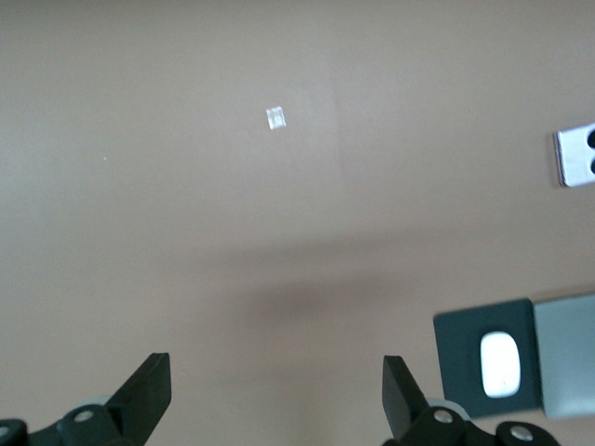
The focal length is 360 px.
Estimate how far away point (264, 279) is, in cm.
59.5
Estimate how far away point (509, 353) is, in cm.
58.3
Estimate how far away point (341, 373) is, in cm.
61.7
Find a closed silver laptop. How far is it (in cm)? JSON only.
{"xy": [567, 353], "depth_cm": 58.2}
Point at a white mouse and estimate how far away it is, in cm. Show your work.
Location: (499, 363)
Edges: (481, 365), (520, 363)
Span in the image = sqrt((520 - 481)**2 + (365 - 363)**2) = 39 px
Real span ~ 6.3 cm
Depth = focal length * real span / span in the image = 360 * 6.3 / 39 = 58.2 cm
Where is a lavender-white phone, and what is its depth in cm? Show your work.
Location: (576, 156)
Edges: (573, 127), (579, 186)
Span in the image = sqrt((579 - 573)**2 + (186 - 127)**2) = 59 px
Real span ~ 8.9 cm
Depth = focal length * real span / span in the image = 360 * 8.9 / 59 = 54.3 cm
